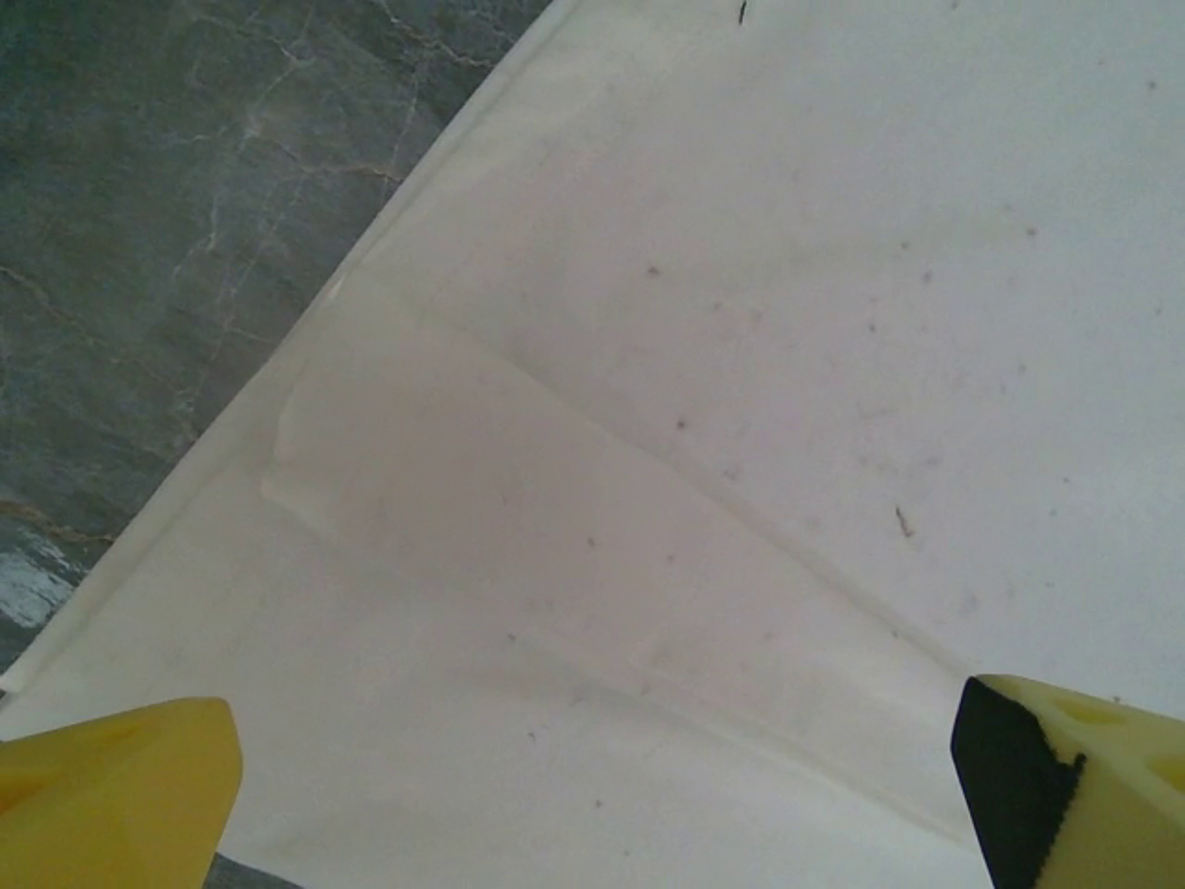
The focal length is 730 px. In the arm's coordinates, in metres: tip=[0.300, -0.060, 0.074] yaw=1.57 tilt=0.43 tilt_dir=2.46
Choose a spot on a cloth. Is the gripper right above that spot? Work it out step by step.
Cloth: pixel (741, 278)
Where the gripper would land: (512, 576)
Error right in the image: about 0.052 m
Error up in the image: about 0.062 m
Image right, in the arm's axes = (cos(yaw), sin(yaw)) = (cos(1.57), sin(1.57)) = (0.001, 1.000)
Image up, in the arm's axes = (-sin(yaw), cos(yaw)) = (-1.000, 0.001)
Move = error right * image right + error up * image up = 0.052 * (0.001, 1.000) + 0.062 * (-1.000, 0.001) = (-0.062, 0.052) m
Goal = tip + move = (0.300, -0.060) + (-0.062, 0.052) = (0.238, -0.008) m
Length of the move = sqrt((-0.062)^2 + 0.052^2) = 0.081 m
Lined up (within 0.02 m)? 0.081 >= 0.02, so no
